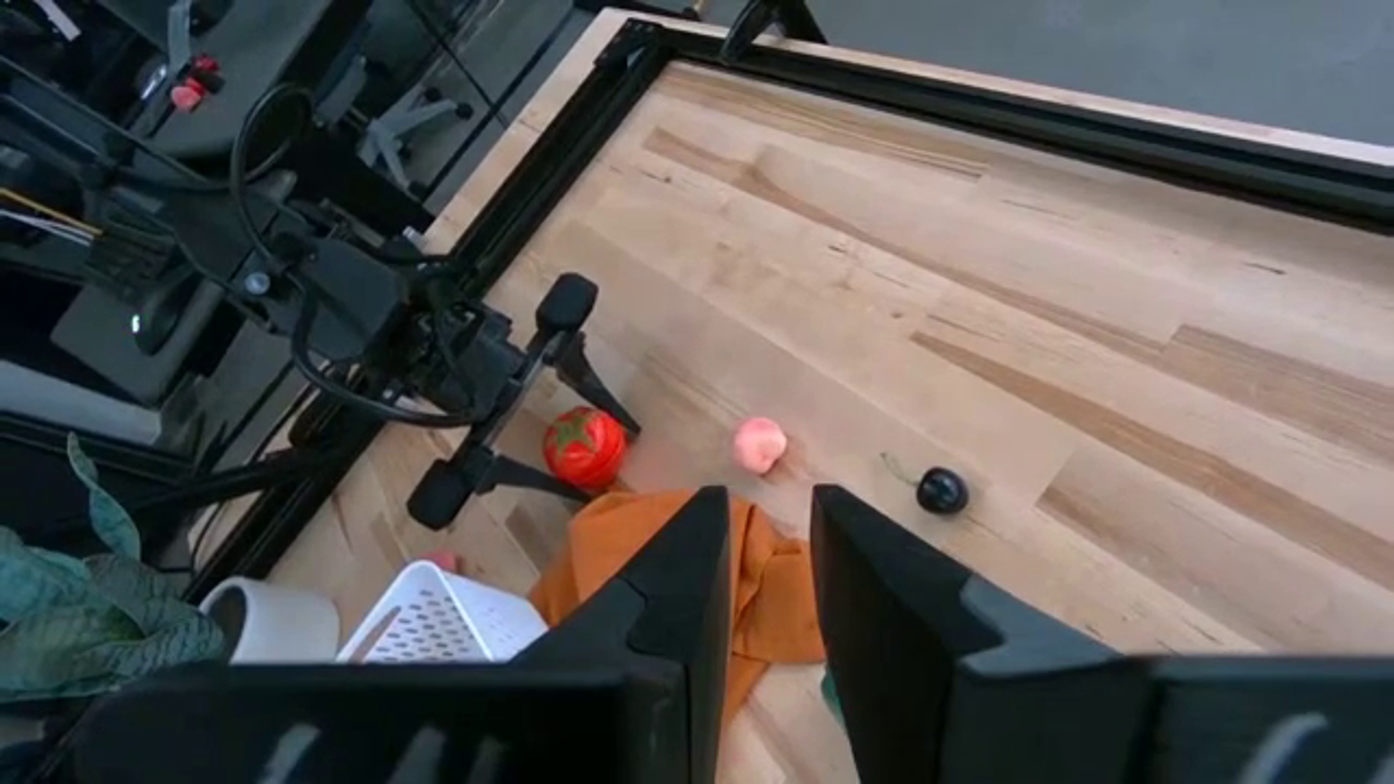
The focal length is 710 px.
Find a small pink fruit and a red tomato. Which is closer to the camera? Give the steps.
Small pink fruit: at (763, 443), depth ≈ 41.7 cm
Red tomato: at (582, 445), depth ≈ 46.7 cm
Comparison: 41.7 < 46.7
Answer: small pink fruit
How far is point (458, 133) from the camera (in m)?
2.88
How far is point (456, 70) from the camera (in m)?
3.15
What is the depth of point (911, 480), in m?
0.38
